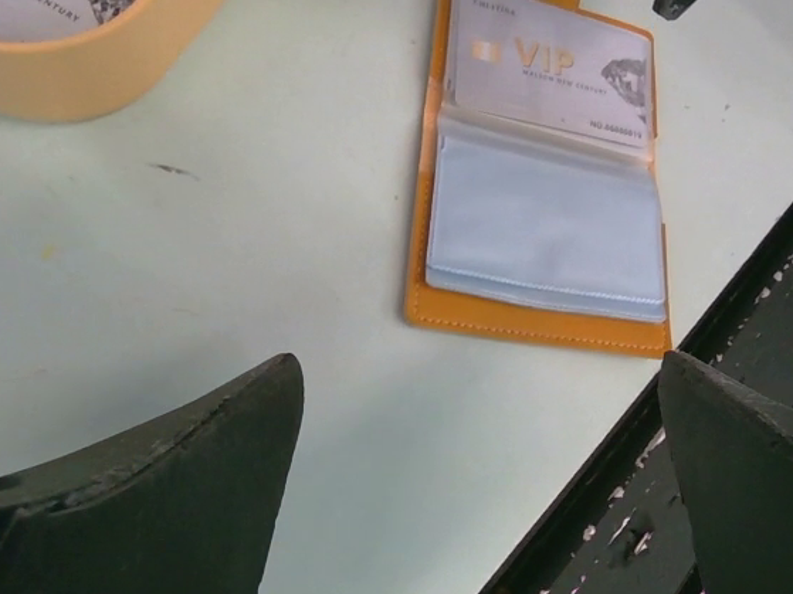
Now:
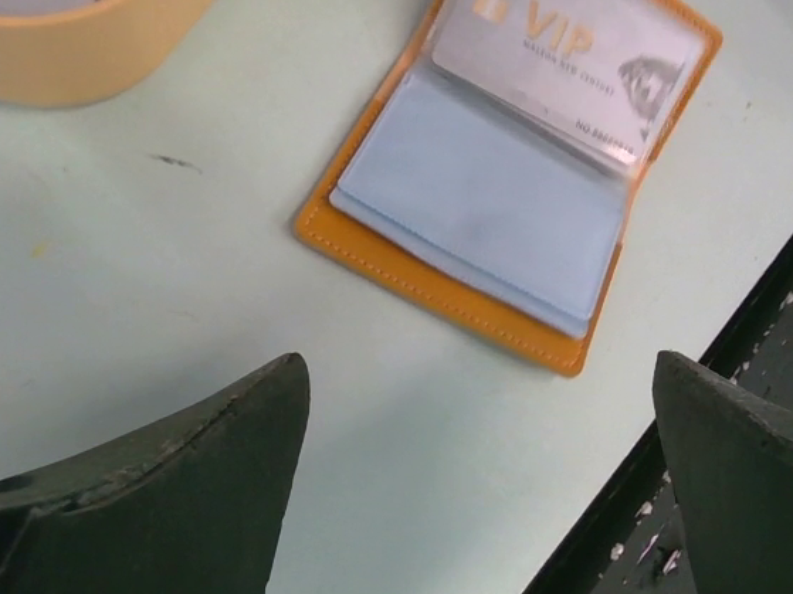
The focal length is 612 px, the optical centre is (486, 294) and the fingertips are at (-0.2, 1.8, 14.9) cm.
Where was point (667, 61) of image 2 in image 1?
[632, 59]
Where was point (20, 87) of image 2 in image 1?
[31, 105]
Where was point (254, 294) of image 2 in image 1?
[254, 290]
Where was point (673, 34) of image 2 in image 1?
[627, 39]
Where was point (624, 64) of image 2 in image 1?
[604, 69]
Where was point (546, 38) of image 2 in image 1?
[538, 64]
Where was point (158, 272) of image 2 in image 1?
[160, 272]
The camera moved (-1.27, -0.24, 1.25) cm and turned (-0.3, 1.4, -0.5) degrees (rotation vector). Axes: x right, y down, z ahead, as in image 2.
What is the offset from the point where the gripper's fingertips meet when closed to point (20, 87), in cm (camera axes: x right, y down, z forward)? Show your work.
Match in image 1: (31, 105)
Lens distortion: small
Corrected for the turn = (31, 105) rotated by (0.3, -1.4, 0.5) degrees = (8, 94)
Shift in x = 8 - 20 = -12 px
Pixels from centre = 8 - 486 = -478 px
Depth = (focal length × move right - pixels from centre × move ahead) / shift = (612 × (-1.27) - (-478) × 1.25) / (-12) = (-777.24 - (-597.5)) / (-12) = -179.74 / (-12) = 15.0 cm
Right of the camera ≈ -11.6 cm
Down from the camera ≈ -5.1 cm
From the fingertips = (right, down, depth) - fingertips = (-11.6, -5.1, 15.0) - (-0.2, 1.8, 14.9) = (-11.4, -6.9, 0.1) cm
Between the fingers? no
